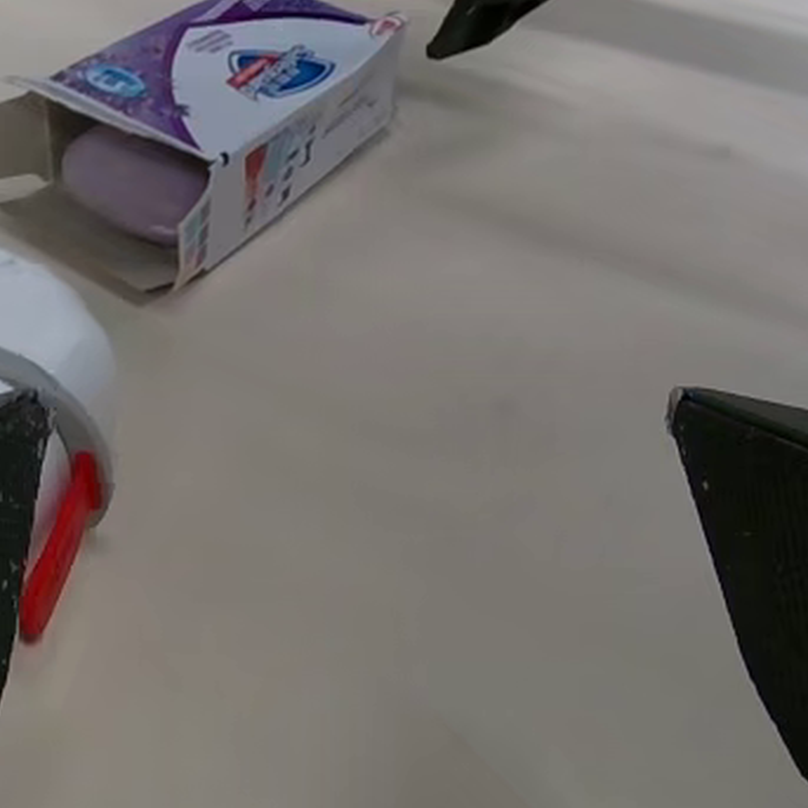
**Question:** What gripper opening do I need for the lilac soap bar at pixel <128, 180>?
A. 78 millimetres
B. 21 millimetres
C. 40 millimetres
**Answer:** B.

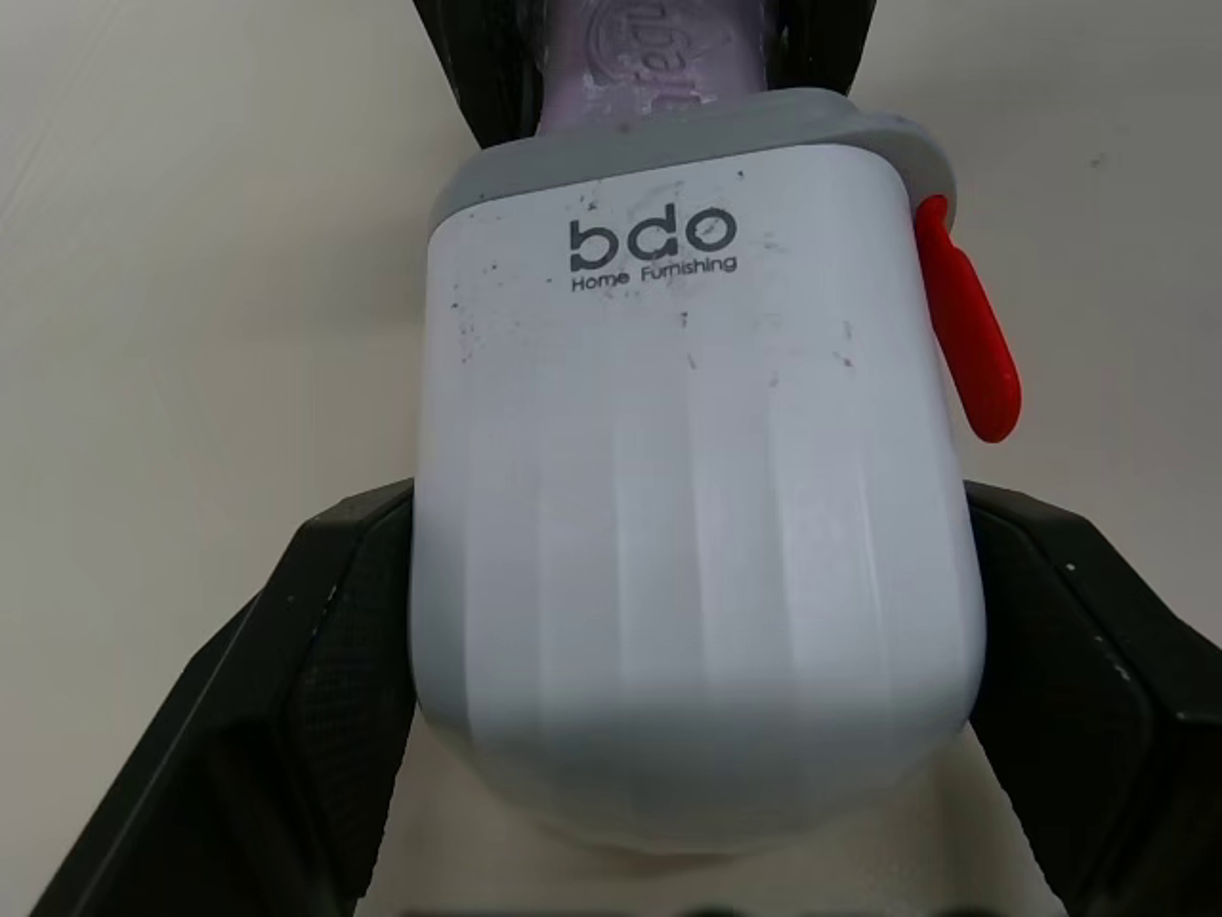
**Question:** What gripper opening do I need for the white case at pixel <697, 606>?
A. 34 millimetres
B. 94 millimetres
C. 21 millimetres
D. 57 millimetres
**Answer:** D.

